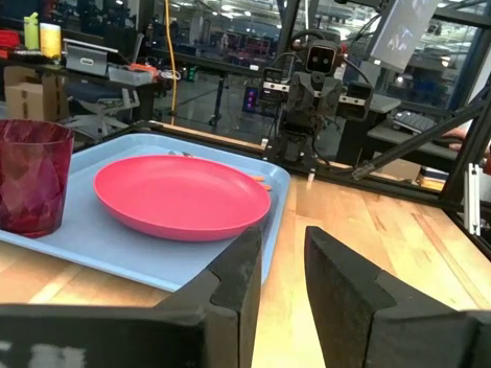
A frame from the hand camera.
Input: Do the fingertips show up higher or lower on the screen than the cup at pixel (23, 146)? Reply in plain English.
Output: In the photo, the fingertips appear lower than the cup at pixel (23, 146).
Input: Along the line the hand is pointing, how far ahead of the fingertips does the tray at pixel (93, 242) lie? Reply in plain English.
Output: Along where the gripper points, the separation between its tips and the tray at pixel (93, 242) is 25.3 centimetres.
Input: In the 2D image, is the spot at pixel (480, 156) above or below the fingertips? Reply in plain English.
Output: In the 2D image, the spot at pixel (480, 156) is above the fingertips.
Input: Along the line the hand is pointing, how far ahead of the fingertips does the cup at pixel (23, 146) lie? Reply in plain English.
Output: Along where the gripper points, the separation between its tips and the cup at pixel (23, 146) is 22.6 centimetres.
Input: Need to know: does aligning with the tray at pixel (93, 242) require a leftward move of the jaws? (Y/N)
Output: Y
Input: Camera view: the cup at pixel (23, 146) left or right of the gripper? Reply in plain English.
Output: To center on the cup at pixel (23, 146), the arm must translate left.
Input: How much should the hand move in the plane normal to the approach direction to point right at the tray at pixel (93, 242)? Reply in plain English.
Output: In the end effector's frame, pointing the fingers straight at the tray at pixel (93, 242) calls for a shift of 19.7 centimetres to the left and 14.6 centimetres down.
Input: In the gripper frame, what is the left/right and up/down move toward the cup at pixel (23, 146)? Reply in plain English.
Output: The alignment correction needed for the cup at pixel (23, 146) in the gripper's frame is 23.6 centimetres to the left and 2.4 centimetres down.
